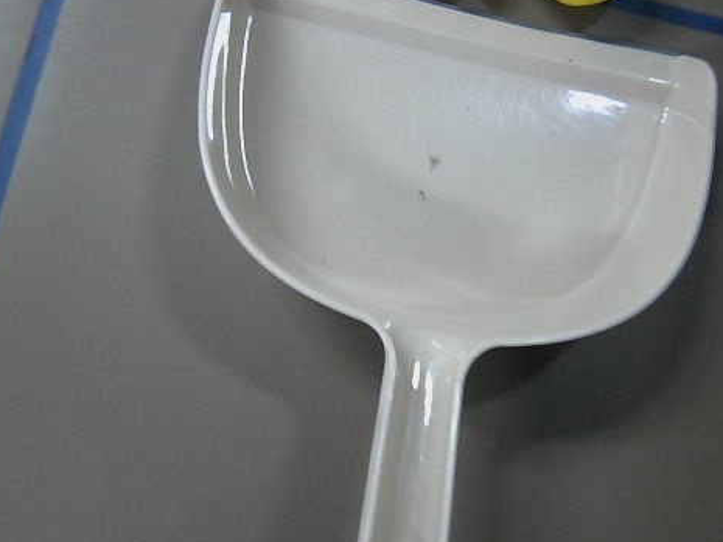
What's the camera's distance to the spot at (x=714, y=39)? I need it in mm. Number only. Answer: 363
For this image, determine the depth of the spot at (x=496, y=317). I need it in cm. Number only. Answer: 31.7
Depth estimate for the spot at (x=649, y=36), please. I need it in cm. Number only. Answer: 36.1
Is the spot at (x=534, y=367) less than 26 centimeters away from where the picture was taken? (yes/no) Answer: no
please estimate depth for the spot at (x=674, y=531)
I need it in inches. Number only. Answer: 12.8
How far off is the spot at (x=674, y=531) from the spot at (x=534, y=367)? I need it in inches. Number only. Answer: 3.9
